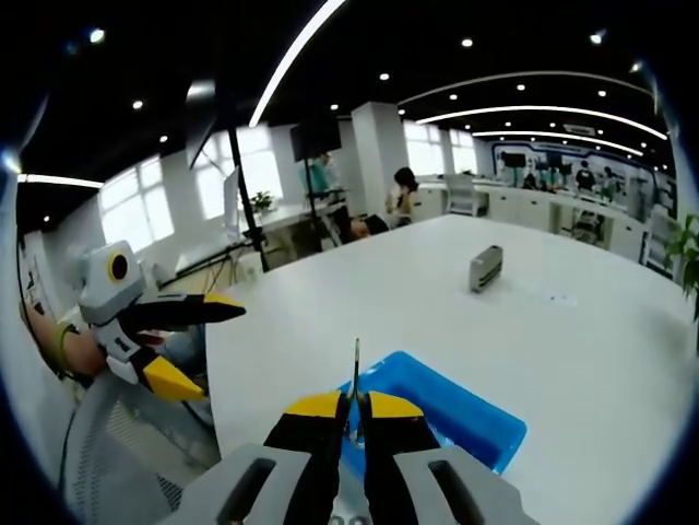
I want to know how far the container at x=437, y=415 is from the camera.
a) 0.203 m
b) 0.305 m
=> a)
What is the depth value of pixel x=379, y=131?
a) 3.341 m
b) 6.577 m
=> a)
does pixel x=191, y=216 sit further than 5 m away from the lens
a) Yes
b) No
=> b)
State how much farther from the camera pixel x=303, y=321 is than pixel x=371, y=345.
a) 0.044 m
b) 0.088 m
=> b)
